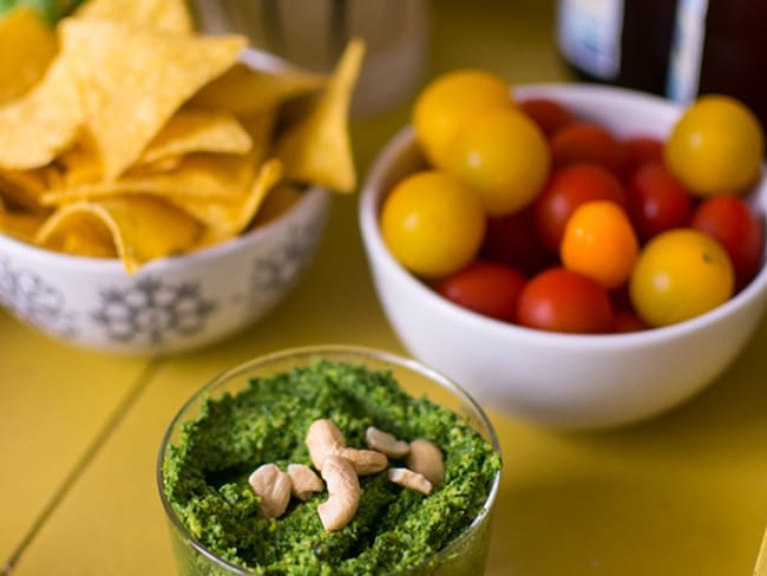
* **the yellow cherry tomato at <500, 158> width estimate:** 2.6 cm
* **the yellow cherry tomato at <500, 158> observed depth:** 44.0 cm
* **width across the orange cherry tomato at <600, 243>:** 1.9 cm
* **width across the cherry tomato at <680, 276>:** 2.7 cm
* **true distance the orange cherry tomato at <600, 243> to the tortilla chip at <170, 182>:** 11.4 cm
